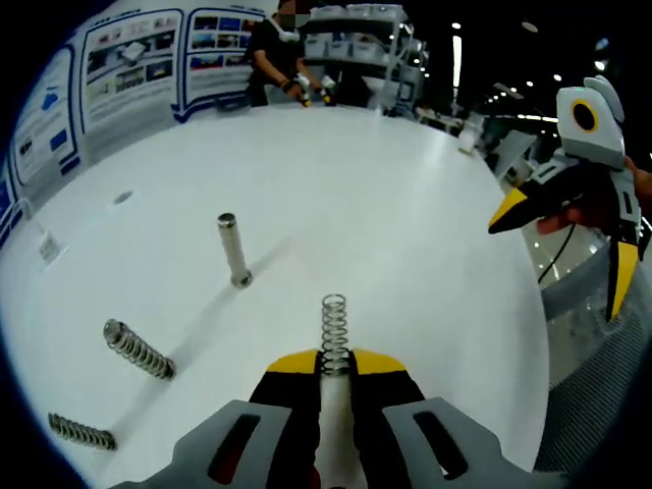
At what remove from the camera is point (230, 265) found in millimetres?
137

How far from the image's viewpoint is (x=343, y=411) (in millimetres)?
96

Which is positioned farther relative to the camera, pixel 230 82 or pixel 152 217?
pixel 230 82

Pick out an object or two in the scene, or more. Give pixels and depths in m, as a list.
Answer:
- bare pin (232,250): 0.127 m
- spring (333,326): 0.136 m

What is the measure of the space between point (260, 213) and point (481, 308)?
0.24 metres

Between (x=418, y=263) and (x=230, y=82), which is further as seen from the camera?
(x=230, y=82)

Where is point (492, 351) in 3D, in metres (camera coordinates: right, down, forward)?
(0.134, 0.084, 0.125)

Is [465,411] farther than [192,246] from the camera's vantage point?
No

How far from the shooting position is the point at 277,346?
122mm

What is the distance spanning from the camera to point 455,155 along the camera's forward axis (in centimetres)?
62.9

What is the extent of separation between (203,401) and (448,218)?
1.064 feet

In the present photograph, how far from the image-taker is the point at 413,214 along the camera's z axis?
25.5 cm

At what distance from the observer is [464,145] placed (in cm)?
70.1

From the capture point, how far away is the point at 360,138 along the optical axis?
52.4 centimetres

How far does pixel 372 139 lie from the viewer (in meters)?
0.53

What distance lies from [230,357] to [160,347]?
0.178ft

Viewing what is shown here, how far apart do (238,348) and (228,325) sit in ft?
0.06

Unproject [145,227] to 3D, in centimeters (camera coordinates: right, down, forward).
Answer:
(-21.1, -2.5, 18.0)
